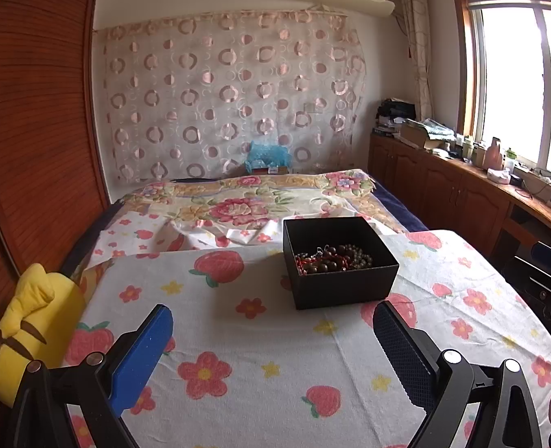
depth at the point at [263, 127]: 7 ft
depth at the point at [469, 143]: 4 ft
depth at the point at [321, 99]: 6 ft
